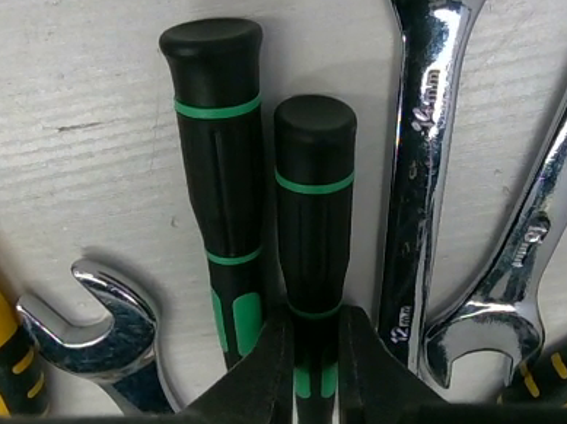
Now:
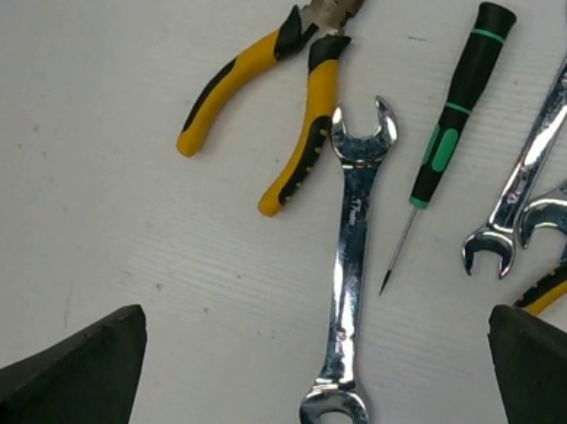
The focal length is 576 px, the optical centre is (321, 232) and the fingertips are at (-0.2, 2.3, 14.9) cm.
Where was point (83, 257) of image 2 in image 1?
out of view
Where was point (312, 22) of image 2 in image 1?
out of view
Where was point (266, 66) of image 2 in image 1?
out of view
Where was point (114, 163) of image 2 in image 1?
out of view
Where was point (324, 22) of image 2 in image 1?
out of view
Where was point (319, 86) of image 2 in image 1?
out of view
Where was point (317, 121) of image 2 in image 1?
out of view
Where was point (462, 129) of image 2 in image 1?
[262, 281]
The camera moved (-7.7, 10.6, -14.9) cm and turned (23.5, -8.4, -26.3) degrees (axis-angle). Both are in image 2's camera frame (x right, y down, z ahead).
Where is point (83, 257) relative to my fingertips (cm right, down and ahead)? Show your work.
Same point in image 1: out of view, so can't triangulate
Depth by eye ≈ 33.7 cm
Right of the camera = (x - centre x) * depth / focal length = (83 - 321) * 33.7 / 576 = -13.9 cm
Down from the camera = (y - centre y) * depth / focal length = (257 - 232) * 33.7 / 576 = 1.5 cm
Offset = (right, down, depth) - fingertips = (-13.9, 1.5, 33.7) - (-0.2, 2.3, 14.9) = (-13.7, -0.8, 18.8) cm
Between the fingers? no
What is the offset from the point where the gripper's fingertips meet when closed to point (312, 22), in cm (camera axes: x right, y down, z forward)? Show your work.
Same point in image 1: out of view, so can't triangulate
Depth by eye ≈ 28.1 cm
Right of the camera = (x - centre x) * depth / focal length = (312 - 321) * 28.1 / 576 = -0.4 cm
Down from the camera = (y - centre y) * depth / focal length = (22 - 232) * 28.1 / 576 = -10.2 cm
Offset = (right, down, depth) - fingertips = (-0.4, -10.2, 28.1) - (-0.2, 2.3, 14.9) = (-0.2, -12.5, 13.2) cm
Between the fingers? no
